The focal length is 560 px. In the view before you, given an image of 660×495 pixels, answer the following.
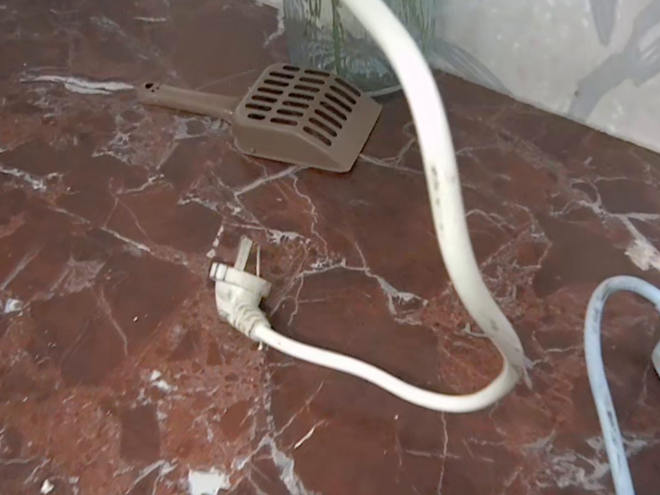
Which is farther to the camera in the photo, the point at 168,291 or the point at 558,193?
the point at 558,193

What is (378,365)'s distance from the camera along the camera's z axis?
309 millimetres

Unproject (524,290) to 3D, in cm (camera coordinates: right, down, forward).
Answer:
(12.0, 2.5, 33.8)

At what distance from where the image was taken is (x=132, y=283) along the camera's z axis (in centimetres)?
36.4

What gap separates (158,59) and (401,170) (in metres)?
0.254

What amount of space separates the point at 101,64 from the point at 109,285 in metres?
0.251

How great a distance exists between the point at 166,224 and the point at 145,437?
151mm

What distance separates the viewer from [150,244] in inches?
15.19

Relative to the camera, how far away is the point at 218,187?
0.420 metres

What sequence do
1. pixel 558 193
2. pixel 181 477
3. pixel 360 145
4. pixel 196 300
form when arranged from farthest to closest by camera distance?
1. pixel 360 145
2. pixel 558 193
3. pixel 196 300
4. pixel 181 477

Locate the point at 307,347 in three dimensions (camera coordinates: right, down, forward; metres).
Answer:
(-0.012, 0.054, 0.318)

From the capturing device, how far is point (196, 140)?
1.511 ft

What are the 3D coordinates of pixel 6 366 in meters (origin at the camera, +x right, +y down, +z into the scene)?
(-0.181, 0.065, 0.327)

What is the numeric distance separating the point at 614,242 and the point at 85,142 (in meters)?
0.391

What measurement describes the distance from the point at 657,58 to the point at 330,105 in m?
0.245

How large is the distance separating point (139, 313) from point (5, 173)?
0.178 meters

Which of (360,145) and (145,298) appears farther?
(360,145)

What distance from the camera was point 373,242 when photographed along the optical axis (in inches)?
14.74

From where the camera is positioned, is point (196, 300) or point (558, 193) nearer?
point (196, 300)

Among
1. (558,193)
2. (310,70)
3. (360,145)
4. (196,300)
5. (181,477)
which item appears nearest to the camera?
(181,477)

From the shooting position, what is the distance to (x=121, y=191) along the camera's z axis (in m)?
0.425

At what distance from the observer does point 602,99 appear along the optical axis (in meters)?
0.464

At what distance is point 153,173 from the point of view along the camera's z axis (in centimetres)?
43.6
